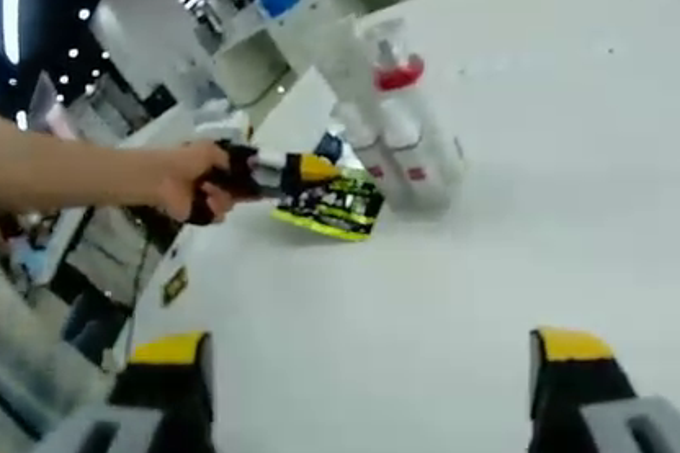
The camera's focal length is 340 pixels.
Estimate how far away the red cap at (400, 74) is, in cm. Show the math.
Real size ≈ 4.2 cm
Edges: (376, 84), (423, 66)
Size in pixels = √((423 - 376)² + (84 - 66)²) = 50 px
Distance = focal length · real size / size in pixels = 340 · 4.2 / 50 = 28.6 cm
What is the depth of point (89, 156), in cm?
25.0
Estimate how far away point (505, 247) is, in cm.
25.6
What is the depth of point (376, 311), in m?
0.273
